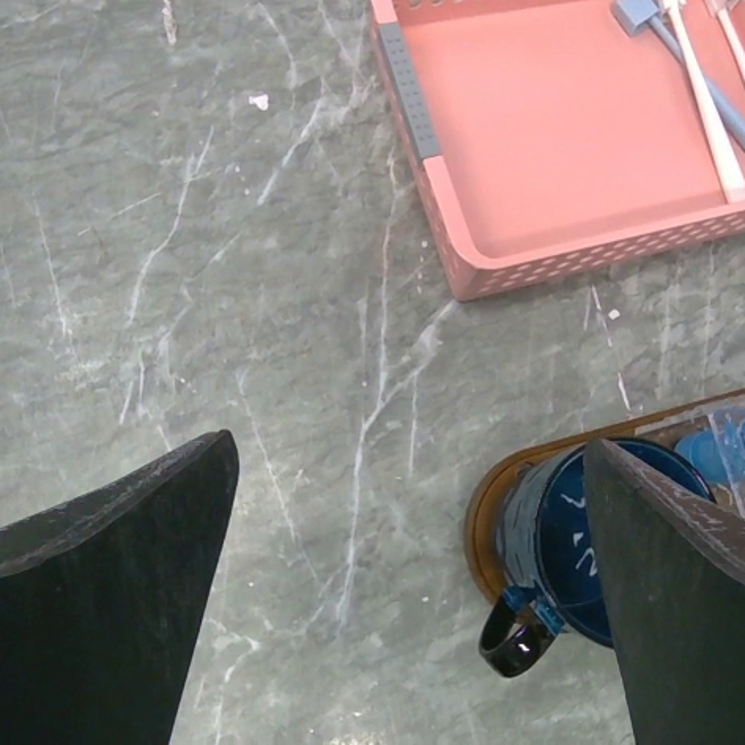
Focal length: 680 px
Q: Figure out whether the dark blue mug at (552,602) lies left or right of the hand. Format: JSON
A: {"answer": "right"}
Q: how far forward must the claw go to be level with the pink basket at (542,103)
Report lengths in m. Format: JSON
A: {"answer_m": 0.347}
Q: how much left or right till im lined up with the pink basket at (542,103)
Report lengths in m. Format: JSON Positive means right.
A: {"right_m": 0.074}
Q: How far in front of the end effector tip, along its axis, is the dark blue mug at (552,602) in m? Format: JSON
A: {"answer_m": 0.021}
